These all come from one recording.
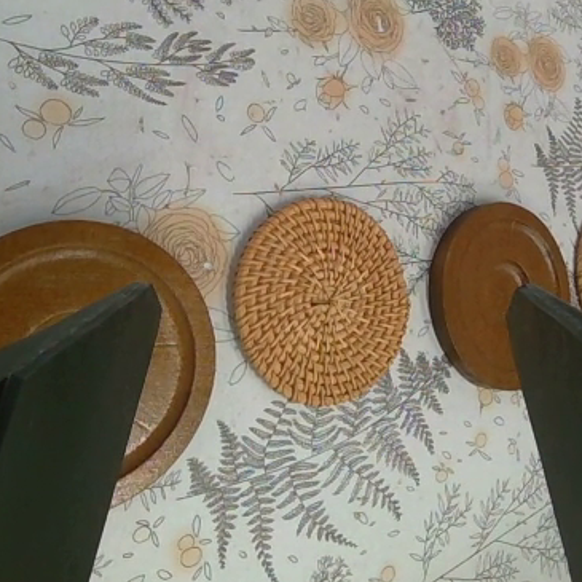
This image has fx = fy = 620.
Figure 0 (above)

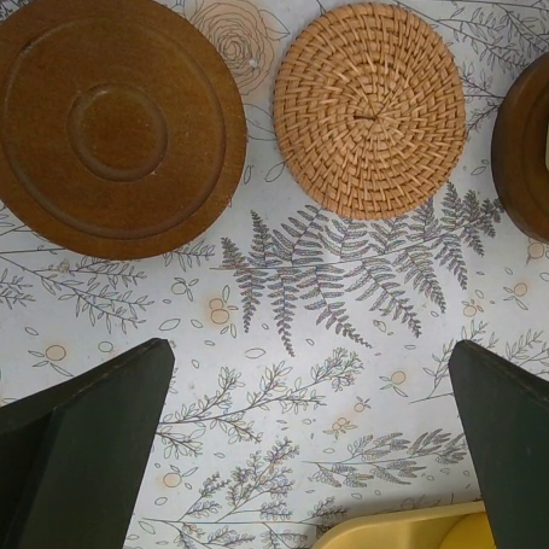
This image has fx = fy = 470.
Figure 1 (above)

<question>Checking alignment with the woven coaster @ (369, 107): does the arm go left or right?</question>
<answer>Right.</answer>
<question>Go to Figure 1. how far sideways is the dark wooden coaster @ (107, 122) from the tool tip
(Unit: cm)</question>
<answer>8.7cm left.</answer>
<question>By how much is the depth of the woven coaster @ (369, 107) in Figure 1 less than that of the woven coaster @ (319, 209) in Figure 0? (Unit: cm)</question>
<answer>7.7cm.</answer>
